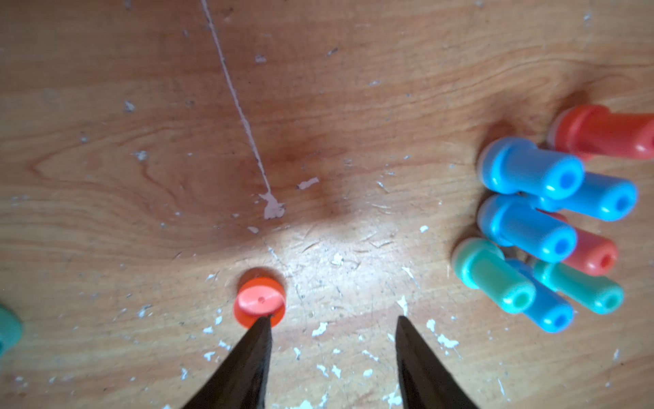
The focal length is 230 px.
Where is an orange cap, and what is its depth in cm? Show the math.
Position in the image: (262, 294)
Edge pixels: (234, 304), (286, 300)
Size in the image = √((286 - 234)² + (304 - 300)²) = 52 px
Real size ≈ 2.7 cm
Distance from the camera = focal length · real size / size in the image = 230 · 2.7 / 52 = 11.9 cm
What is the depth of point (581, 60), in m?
0.114
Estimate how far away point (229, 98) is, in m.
0.096
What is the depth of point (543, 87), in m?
0.115
